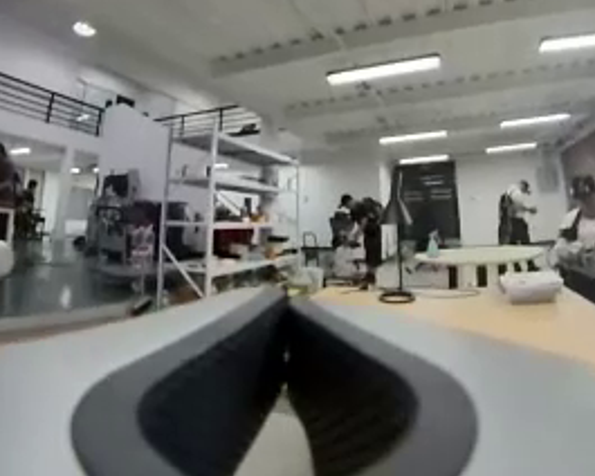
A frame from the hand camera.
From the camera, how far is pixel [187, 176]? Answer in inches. roughly 128.1 inches
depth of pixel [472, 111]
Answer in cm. roughly 495.9 centimeters
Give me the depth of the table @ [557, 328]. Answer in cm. roughly 83.7 centimeters
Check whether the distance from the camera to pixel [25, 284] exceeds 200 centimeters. yes
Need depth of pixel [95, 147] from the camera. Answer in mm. roughly 8202 millimeters
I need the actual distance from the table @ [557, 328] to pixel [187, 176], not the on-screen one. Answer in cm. roughly 313.1 centimeters
